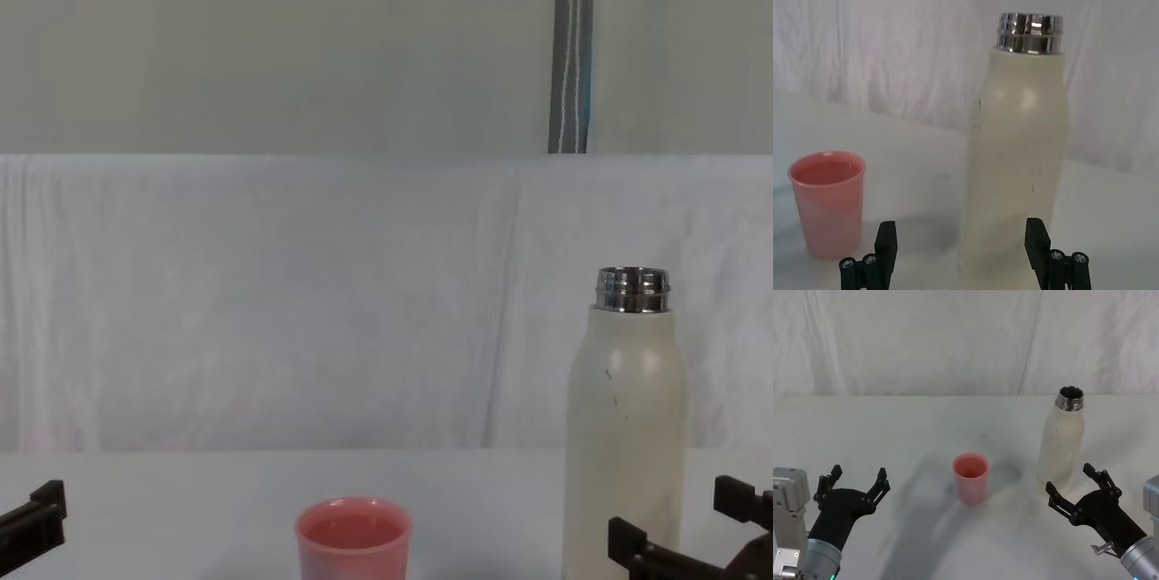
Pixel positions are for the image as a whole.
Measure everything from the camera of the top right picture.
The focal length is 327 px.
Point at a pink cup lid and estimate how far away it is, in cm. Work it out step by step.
Position in the image: (828, 201)
Endpoints: (799, 213), (862, 197)
Size in the image = √((862 - 799)² + (213 - 197)²) = 65 px
Real size ≈ 5.6 cm
Distance = focal length · real size / size in the image = 327 · 5.6 / 65 = 28.2 cm
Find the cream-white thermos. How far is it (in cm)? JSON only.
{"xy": [1015, 161], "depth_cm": 20.0}
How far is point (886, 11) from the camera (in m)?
0.700
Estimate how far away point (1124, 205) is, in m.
0.413
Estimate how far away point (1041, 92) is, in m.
0.194
